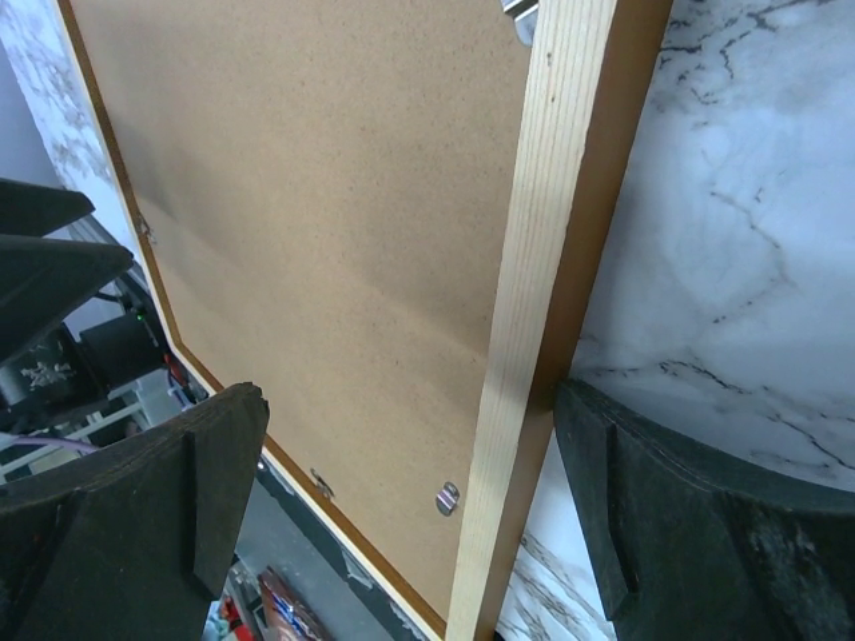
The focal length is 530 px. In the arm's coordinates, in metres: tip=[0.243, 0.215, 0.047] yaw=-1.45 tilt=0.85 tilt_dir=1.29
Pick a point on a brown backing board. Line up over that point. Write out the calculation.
Brown backing board: pixel (318, 150)
Going straight down, the gripper lands at: (476, 351)
Offset right in the image ~ -0.075 m
Offset up in the image ~ 0.049 m
Image right, in the arm's axes = (cos(yaw), sin(yaw)) = (cos(-1.45), sin(-1.45)) = (0.121, -0.993)
Image up, in the arm's axes = (-sin(yaw), cos(yaw)) = (0.993, 0.121)
Move = offset right * image right + offset up * image up = -0.075 * (0.121, -0.993) + 0.049 * (0.993, 0.121) = (0.040, 0.080) m
Target = tip + move = (0.243, 0.215) + (0.040, 0.080) = (0.283, 0.295) m
Distance to move = sqrt(0.040**2 + 0.080**2) = 0.089 m
Lined up before the move (within 0.02 m)? 0.089 >= 0.02, so no
